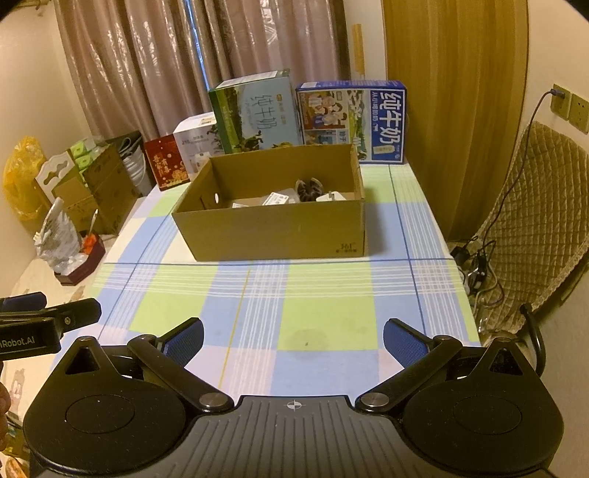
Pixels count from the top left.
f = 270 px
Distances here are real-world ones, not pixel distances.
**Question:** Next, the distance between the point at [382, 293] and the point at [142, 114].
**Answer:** around 178 cm

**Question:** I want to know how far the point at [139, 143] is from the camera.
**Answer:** around 148 cm

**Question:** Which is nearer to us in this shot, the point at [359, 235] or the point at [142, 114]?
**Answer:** the point at [359, 235]

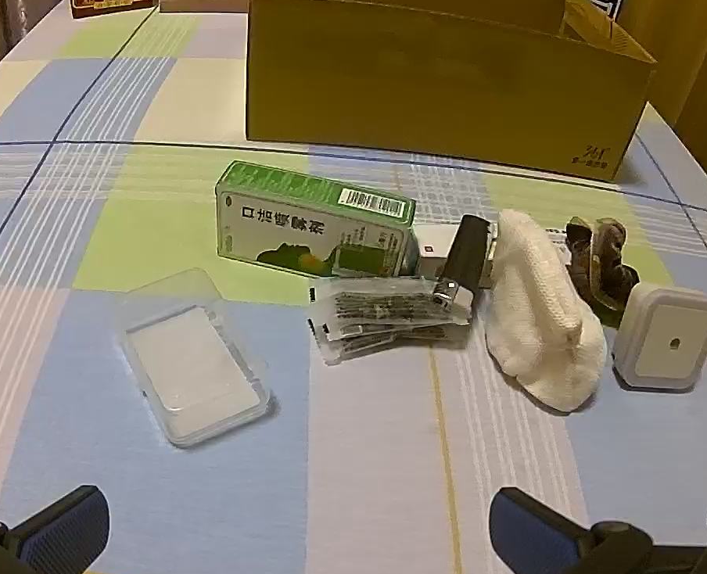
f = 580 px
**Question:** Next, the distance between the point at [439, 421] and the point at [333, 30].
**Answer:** around 29 cm

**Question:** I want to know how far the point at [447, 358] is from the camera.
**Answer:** around 34 cm

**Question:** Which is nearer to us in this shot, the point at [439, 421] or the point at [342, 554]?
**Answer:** the point at [342, 554]

